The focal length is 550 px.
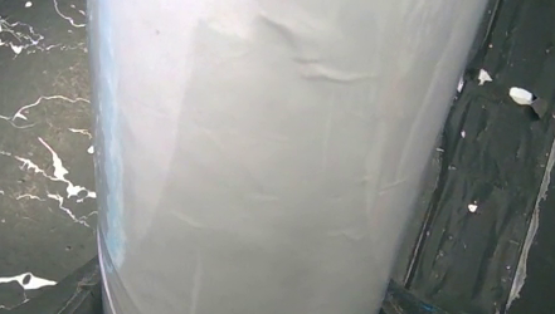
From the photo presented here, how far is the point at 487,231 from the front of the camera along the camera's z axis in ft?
1.23

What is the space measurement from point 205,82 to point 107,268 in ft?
0.14

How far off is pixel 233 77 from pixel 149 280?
3.6cm

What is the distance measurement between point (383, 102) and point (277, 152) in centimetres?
1.5

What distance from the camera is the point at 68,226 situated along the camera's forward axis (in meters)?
0.35

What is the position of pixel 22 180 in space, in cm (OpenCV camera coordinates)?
(-17.6, 1.6, 36.3)

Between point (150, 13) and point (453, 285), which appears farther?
point (453, 285)

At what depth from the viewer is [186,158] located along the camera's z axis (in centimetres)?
7.4

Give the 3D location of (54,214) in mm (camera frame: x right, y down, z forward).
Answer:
(-151, 39, 357)

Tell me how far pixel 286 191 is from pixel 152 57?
0.082ft

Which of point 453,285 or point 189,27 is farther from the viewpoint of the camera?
point 453,285

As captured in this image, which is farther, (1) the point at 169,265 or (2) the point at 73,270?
(2) the point at 73,270

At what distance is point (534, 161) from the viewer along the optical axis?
15.28 inches

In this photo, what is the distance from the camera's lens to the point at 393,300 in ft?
0.34

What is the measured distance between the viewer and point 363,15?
2.62 inches

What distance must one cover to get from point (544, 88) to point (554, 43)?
1.47 inches

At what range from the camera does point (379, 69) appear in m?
0.07

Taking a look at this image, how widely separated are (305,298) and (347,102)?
3.2 centimetres

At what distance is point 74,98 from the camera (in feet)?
1.25

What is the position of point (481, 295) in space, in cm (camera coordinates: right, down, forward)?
(13.3, 9.1, 36.0)

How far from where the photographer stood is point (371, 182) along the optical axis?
7.8cm
